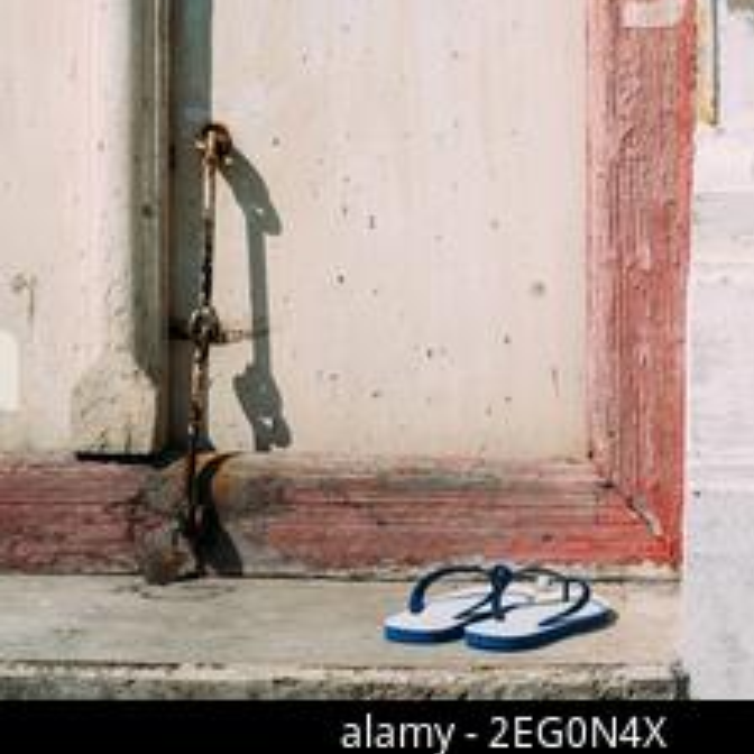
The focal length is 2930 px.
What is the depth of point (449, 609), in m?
4.402
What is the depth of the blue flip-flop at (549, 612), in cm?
436.7
